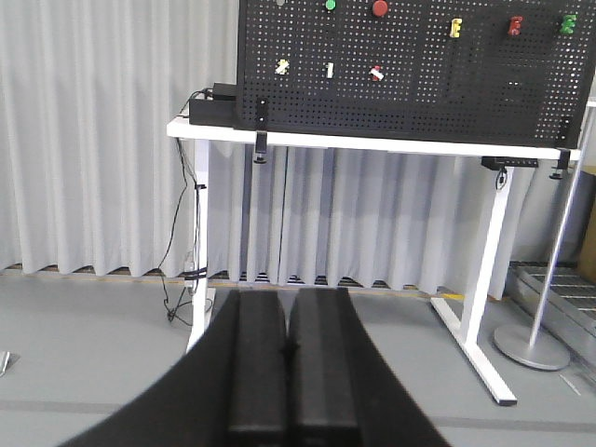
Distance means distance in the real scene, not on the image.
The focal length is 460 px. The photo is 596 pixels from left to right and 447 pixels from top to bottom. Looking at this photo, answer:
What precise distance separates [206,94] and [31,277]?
128.8 cm

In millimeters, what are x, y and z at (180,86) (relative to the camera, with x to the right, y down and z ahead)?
(-450, -490, 1920)

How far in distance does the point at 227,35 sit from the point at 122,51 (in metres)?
0.425

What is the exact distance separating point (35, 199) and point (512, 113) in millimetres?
1873

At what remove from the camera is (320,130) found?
127.3 centimetres

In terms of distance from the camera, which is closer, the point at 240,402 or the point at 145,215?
the point at 240,402

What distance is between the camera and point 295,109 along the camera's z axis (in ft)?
4.098

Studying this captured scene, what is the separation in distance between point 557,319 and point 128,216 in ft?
6.117

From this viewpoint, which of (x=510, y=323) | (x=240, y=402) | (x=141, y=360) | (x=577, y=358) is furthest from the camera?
(x=510, y=323)

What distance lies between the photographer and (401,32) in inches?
47.38

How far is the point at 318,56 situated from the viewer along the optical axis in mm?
1209

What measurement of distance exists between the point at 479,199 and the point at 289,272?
0.926 meters

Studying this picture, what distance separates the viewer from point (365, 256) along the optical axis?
84.85 inches

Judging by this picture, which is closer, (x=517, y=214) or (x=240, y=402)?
(x=240, y=402)

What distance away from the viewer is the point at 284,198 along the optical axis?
2.032 m

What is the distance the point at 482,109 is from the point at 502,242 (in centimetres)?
104.4

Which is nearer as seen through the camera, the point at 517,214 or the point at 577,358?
the point at 577,358

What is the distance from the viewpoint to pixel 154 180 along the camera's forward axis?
6.709 ft

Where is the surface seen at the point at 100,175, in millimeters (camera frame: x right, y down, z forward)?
(-806, -119, 1977)

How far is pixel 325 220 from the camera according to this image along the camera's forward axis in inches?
82.99

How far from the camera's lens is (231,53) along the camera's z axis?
186.7 centimetres

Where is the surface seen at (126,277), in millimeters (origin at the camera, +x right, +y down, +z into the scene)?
(-741, 343, 2108)

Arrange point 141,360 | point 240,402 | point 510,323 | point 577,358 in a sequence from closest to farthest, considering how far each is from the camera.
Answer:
point 240,402
point 141,360
point 577,358
point 510,323
